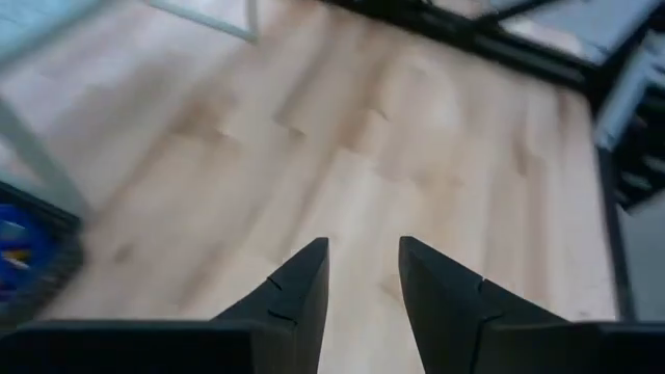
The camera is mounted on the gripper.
Distance of point (296, 264) from the lens? No need to be exact. Write numbers in words.
=> eight centimetres
From the camera's viewpoint, is point (192, 49) closer in than point (356, 272)?
=> no
At what distance from the camera does point (113, 187) appear? No need to be exact. Write numbers in words.
=> thirty-two centimetres
What's the camera depth reading for point (484, 263)? No need to be exact. Write numbers in words.
=> thirty-four centimetres
Please report the distance between the lens and point (349, 234). No need to be exact. Write numbers in words.
=> thirty-three centimetres
What depth would a depth sensor at the camera report for point (2, 149)? No need to be exact. Write numbers in words.
=> thirty-two centimetres
